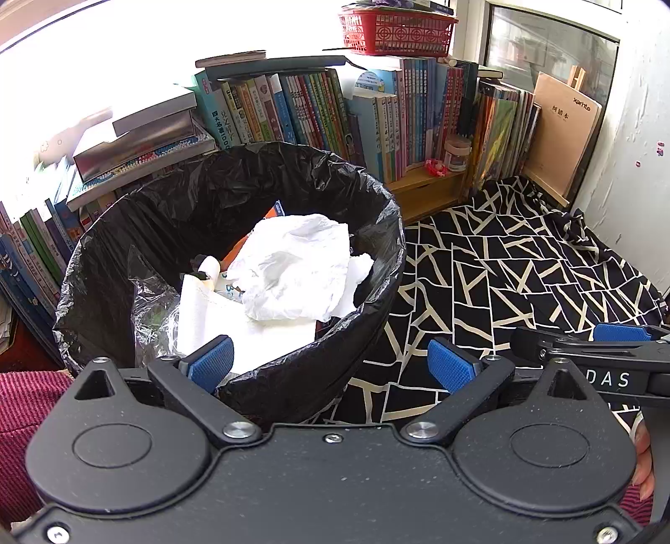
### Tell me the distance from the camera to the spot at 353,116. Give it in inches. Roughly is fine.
18

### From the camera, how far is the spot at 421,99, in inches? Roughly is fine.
19

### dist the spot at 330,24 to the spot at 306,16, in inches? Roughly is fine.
2

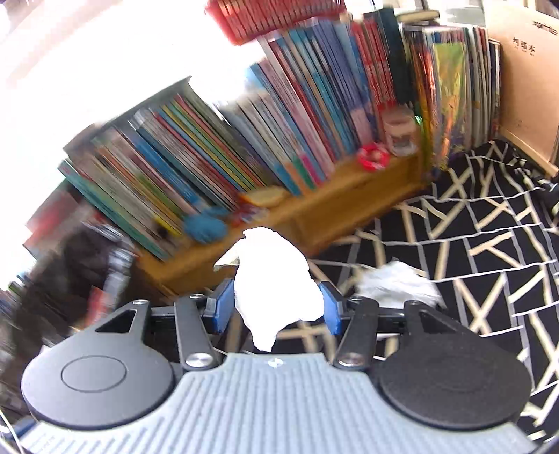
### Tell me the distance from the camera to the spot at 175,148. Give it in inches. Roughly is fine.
13

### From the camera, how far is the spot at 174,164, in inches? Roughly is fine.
14

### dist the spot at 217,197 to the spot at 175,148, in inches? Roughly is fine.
4

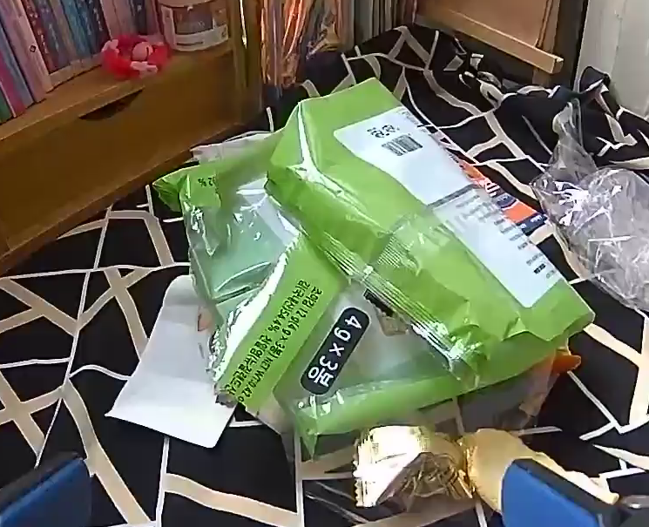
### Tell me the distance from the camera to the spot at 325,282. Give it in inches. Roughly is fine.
12

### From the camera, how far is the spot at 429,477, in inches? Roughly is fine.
10

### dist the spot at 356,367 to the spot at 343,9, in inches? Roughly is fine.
15

